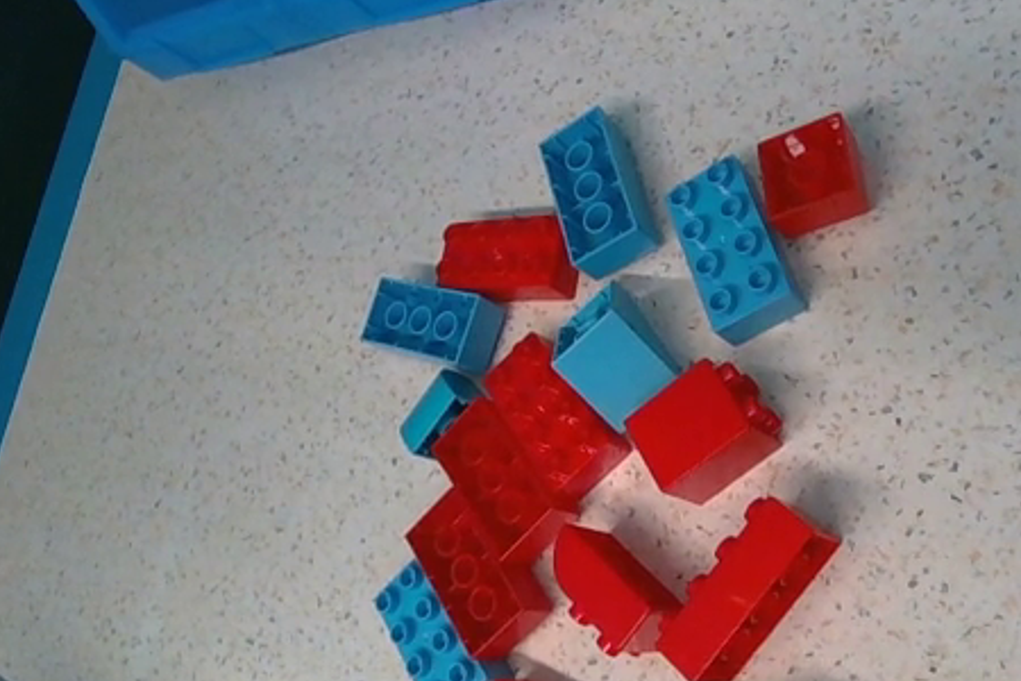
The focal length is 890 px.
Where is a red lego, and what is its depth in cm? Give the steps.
Location: (706, 427)
Endpoints: (651, 468), (757, 390)
Apparent size = √((757 − 651)² + (468 − 390)²) = 132 px
Physical size ≈ 4.5 cm
Distance from the camera = focal length × physical size ÷ apparent size = 890 × 4.5 ÷ 132 = 30.3 cm
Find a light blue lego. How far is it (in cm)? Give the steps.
Location: (595, 182)
Endpoints: (556, 207), (640, 179)
Apparent size = √((640 − 556)² + (207 − 179)²) = 89 px
Physical size ≈ 3.7 cm
Distance from the camera = focal length × physical size ÷ apparent size = 890 × 3.7 ÷ 89 = 37.0 cm
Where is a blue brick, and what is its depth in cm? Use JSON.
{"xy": [747, 287], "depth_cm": 31.4}
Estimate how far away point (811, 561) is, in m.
0.295
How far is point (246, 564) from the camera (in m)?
0.456
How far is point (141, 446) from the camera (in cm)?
52.6
